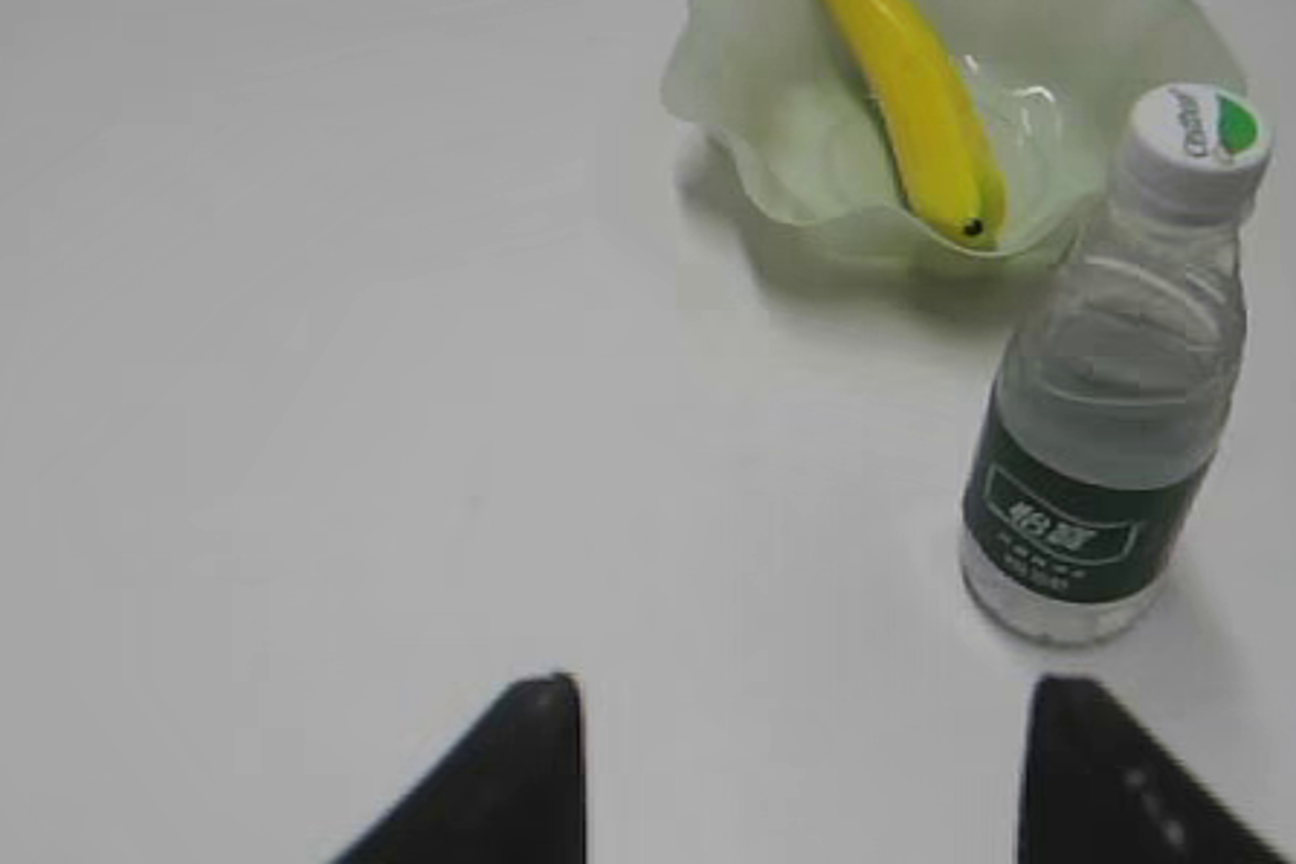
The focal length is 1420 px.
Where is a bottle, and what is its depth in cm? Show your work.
Position in the image: (1111, 384)
Endpoints: (1028, 322), (1229, 406)
Size in pixels = sqrt((1229 - 1028)^2 + (406 - 322)^2) = 218 px
Actual size: about 5.2 cm
Depth = focal length * actual size / size in pixels = 1420 * 5.2 / 218 = 33.9 cm
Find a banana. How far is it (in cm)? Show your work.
Position in the image: (937, 143)
Endpoints: (870, 88), (947, 53)
Size in pixels = sqrt((947 - 870)^2 + (88 - 53)^2) = 85 px
Actual size: about 3.2 cm
Depth = focal length * actual size / size in pixels = 1420 * 3.2 / 85 = 53.5 cm
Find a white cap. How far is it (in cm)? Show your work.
Position in the image: (1195, 143)
Endpoints: (1124, 130), (1259, 175)
Size in pixels = sqrt((1259 - 1124)^2 + (175 - 130)^2) = 142 px
Actual size: about 3.0 cm
Depth = focal length * actual size / size in pixels = 1420 * 3.0 / 142 = 30.0 cm
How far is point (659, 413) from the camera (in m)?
0.473
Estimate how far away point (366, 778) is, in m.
0.380
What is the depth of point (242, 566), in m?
0.425
